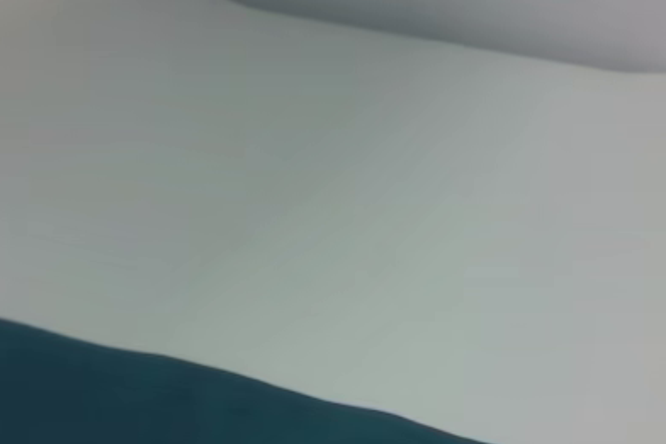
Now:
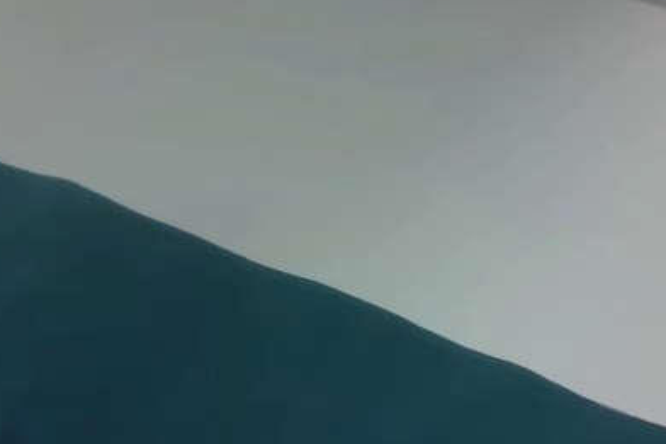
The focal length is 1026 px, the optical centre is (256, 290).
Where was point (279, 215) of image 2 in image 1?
[116, 291]
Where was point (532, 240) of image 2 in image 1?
[385, 283]
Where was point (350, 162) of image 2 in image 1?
[191, 229]
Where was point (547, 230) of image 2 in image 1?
[400, 271]
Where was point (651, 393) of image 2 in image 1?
[523, 420]
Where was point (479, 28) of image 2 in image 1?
[315, 88]
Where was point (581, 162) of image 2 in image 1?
[428, 201]
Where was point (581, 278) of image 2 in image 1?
[439, 313]
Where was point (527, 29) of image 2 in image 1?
[362, 85]
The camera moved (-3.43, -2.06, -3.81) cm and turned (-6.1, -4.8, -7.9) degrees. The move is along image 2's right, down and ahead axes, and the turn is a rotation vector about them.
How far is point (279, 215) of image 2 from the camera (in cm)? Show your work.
In image 1: (116, 291)
Lens distortion: small
Without the rotation = (116, 291) rotated by (6.1, 4.8, 7.9) degrees = (211, 169)
Parallax in x = 211 - 279 = -68 px
Pixels from centre = 211 - 256 = -45 px
Depth = (focal length * move right - pixels from centre * move ahead) / parallax = (1026 * (-3.43) - (-45) * (-3.81)) / (-68) = (-3519.18 - 171.45) / (-68) = -3690.63 / (-68) = 54.3 cm
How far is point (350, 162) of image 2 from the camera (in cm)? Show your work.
In image 1: (191, 229)
Lens distortion: small
Without the rotation = (191, 229) rotated by (6.1, 4.8, 7.9) degrees = (293, 116)
Parallax in x = 293 - 350 = -57 px
Pixels from centre = 293 - 256 = 37 px
Depth = (focal length * move right - pixels from centre * move ahead) / parallax = (1026 * (-3.43) - 37 * (-3.81)) / (-57) = (-3519.18 - (-140.97)) / (-57) = -3378.21 / (-57) = 59.3 cm
